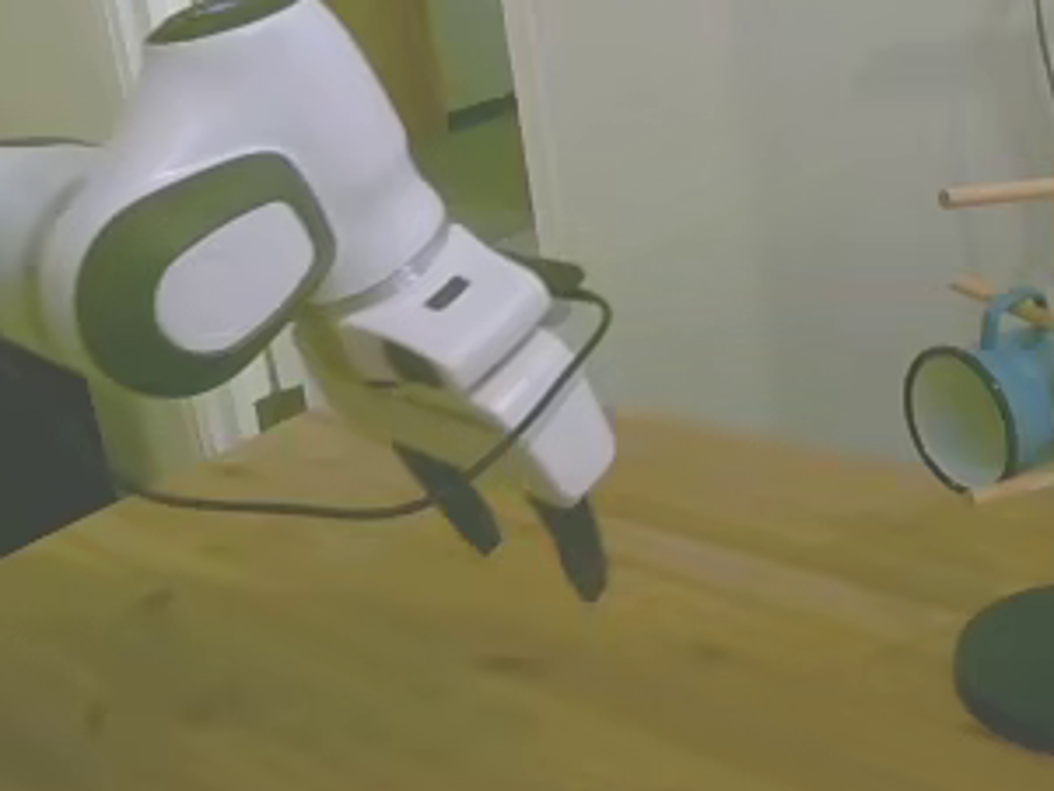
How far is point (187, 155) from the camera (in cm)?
54.8
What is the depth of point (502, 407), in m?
0.600
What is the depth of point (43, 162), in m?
0.606
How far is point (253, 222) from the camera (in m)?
0.545
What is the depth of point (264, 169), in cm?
55.4
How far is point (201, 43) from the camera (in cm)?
55.8
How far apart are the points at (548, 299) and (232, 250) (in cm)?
14.5
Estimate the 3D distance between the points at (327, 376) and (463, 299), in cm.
16.4
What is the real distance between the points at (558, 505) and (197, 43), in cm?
27.9
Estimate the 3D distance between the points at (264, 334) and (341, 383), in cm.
18.7
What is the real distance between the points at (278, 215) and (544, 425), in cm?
15.1
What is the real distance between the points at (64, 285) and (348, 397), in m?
0.231
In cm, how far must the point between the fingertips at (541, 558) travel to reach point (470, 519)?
4.6
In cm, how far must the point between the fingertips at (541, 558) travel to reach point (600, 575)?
4.9
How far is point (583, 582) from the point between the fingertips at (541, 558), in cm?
5.2
